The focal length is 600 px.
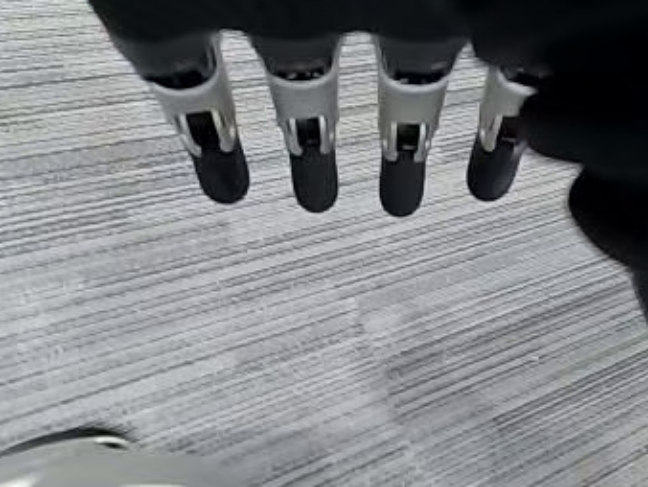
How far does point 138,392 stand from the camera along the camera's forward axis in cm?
61.5

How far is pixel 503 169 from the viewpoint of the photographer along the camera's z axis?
0.17 meters

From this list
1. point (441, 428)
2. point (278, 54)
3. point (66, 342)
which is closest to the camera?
point (278, 54)

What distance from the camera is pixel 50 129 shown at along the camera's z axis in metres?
0.68

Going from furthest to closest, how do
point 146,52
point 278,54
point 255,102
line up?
point 255,102 > point 278,54 > point 146,52

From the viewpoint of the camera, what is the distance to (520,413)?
0.73 meters

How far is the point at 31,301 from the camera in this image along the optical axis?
620 millimetres

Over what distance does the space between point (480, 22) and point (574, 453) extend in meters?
0.79

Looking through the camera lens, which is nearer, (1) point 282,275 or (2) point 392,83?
(2) point 392,83

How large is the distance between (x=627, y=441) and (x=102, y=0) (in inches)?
33.97

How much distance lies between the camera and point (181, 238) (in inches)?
26.83

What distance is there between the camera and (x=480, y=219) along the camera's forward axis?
80.6 cm

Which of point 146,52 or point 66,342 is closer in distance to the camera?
point 146,52

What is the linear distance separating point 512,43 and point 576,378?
80.3 centimetres

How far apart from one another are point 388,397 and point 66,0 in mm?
561

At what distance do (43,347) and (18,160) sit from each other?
193 millimetres

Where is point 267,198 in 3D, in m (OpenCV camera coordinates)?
(-0.064, -0.050, 0.725)

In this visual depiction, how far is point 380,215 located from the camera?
76.3 cm

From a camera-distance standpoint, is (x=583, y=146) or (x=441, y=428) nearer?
(x=583, y=146)

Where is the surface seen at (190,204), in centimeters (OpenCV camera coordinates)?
(-14.4, -4.0, 69.8)

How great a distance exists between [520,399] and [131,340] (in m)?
0.47

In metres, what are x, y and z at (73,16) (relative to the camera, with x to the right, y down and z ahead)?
(-0.265, -0.239, 0.733)

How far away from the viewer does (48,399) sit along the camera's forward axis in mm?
592
